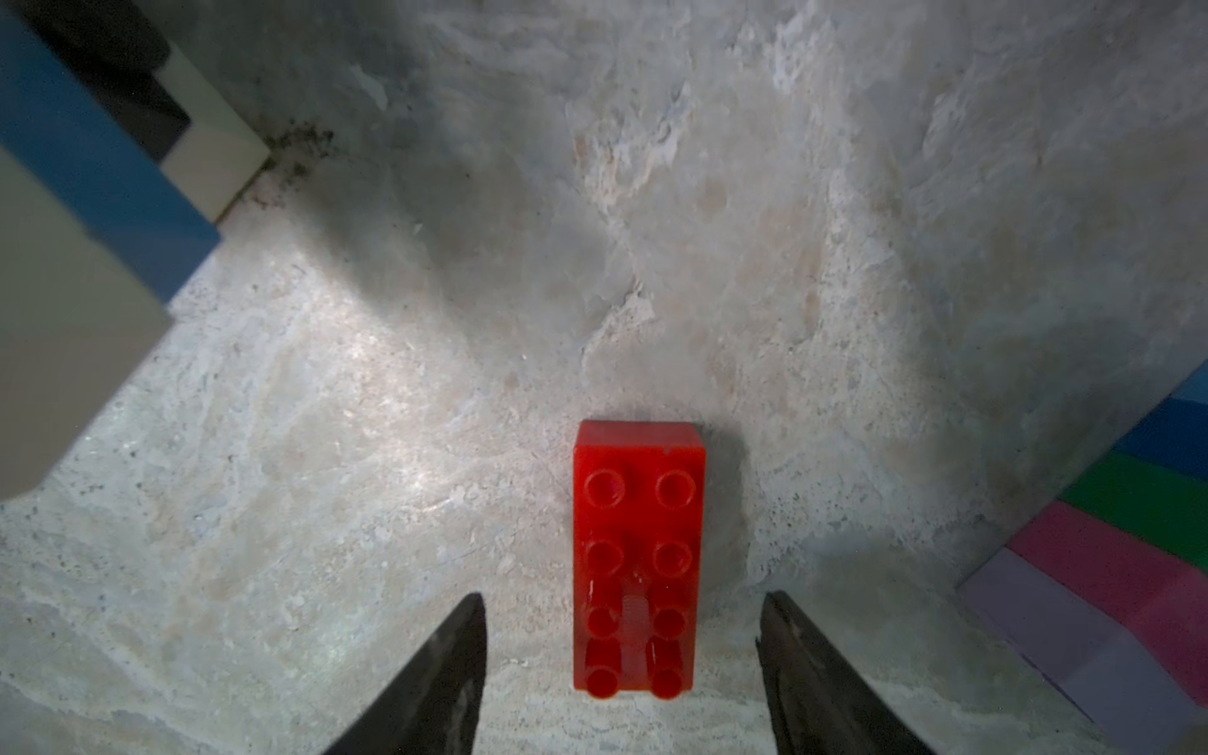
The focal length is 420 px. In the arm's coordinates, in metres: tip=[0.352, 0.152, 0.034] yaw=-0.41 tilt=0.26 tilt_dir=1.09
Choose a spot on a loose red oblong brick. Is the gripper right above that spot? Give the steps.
Loose red oblong brick: at (637, 542)
Spot straight below the gripper: (617, 583)
Gap right in the image ≈ 0.005 m
Gap up in the image ≈ 0.010 m
Image right, in the arm's axes = (cos(yaw), sin(yaw)) = (cos(-0.41), sin(-0.41)) = (0.917, -0.399)
Image up, in the arm's axes = (-sin(yaw), cos(yaw)) = (0.399, 0.917)
Move = gap right × image right + gap up × image up = 0.005 × (0.917, -0.399) + 0.010 × (0.399, 0.917) = (0.009, 0.007) m
Target = tip + move = (0.352, 0.152) + (0.009, 0.007) = (0.361, 0.159) m
Length of the move = √(0.009² + 0.007²) = 0.011 m
Lined up (within 0.02 m)? 0.011 < 0.02, so yes
